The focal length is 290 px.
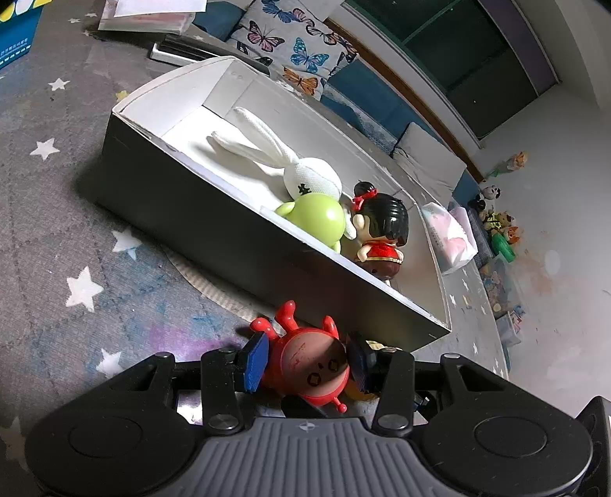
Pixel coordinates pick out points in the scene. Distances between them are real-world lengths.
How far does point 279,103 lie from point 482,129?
317.3cm

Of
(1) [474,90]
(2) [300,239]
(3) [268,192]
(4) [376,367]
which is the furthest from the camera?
(1) [474,90]

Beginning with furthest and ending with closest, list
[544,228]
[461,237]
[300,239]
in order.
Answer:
[544,228] → [461,237] → [300,239]

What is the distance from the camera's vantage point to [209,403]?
0.220 ft

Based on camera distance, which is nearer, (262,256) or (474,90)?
(262,256)

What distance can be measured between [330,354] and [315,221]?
110 mm

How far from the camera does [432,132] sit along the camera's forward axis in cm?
197.4

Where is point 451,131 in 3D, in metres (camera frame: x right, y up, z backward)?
(1.398, 1.152, -2.391)

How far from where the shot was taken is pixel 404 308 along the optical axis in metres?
0.185

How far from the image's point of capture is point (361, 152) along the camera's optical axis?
30.7 cm

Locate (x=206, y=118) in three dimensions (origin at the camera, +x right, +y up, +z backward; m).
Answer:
(-0.103, 0.137, -0.269)

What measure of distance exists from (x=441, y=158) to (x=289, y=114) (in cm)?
193.4

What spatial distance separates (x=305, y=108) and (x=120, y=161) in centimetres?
20.4

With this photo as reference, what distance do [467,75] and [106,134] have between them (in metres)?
3.072

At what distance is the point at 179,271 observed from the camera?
0.172m

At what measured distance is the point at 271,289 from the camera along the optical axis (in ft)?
0.611

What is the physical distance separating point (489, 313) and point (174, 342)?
69.7 cm

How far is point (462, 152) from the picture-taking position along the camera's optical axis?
240.5cm

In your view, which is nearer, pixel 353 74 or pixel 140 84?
pixel 140 84

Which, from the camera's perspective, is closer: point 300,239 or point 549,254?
point 300,239

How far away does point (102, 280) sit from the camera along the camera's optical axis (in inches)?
5.30

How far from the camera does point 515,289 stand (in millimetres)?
1630

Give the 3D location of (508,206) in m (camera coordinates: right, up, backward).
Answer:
(1.786, 0.401, -2.085)
